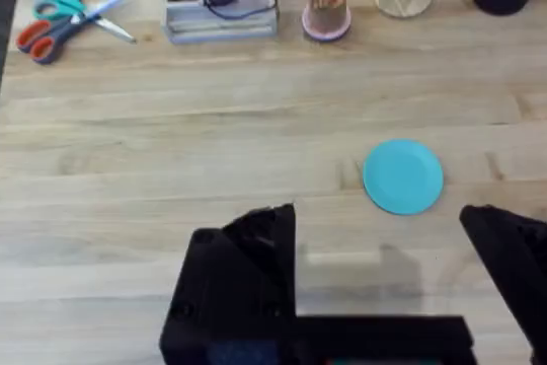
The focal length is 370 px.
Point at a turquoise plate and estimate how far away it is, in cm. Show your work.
Pixel: (403, 176)
Edge pixels: (363, 176), (443, 176)
Apparent size = 443 - 363 = 80 px
Real size ≈ 11.4 cm
Depth = focal length × real size / apparent size = 370 × 11.4 / 80 = 52.7 cm
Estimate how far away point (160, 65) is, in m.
0.613
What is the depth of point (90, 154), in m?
0.576
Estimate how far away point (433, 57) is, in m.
0.593
